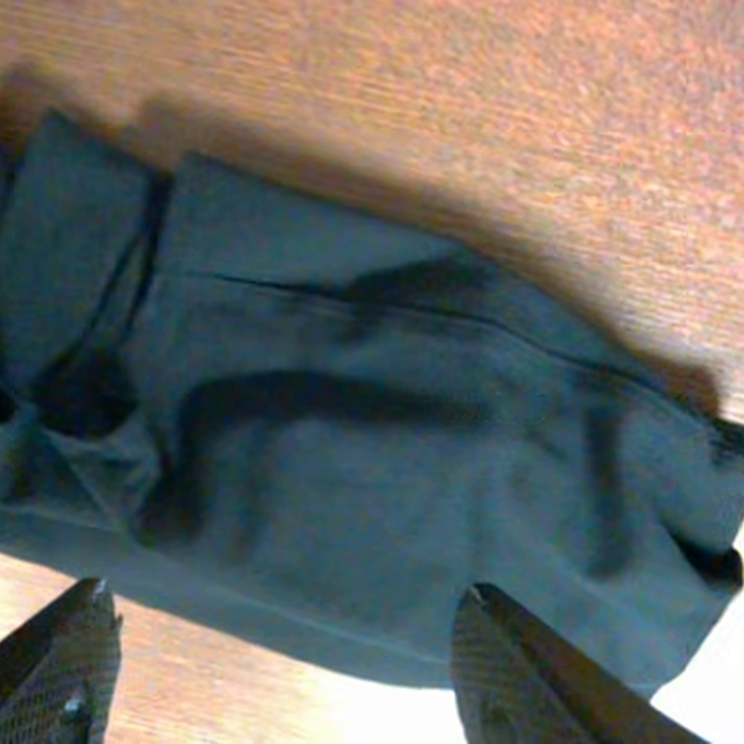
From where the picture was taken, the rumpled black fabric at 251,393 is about 8.9 inches away.
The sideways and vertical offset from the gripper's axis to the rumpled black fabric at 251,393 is 0.5 inches to the left and 1.2 inches down.
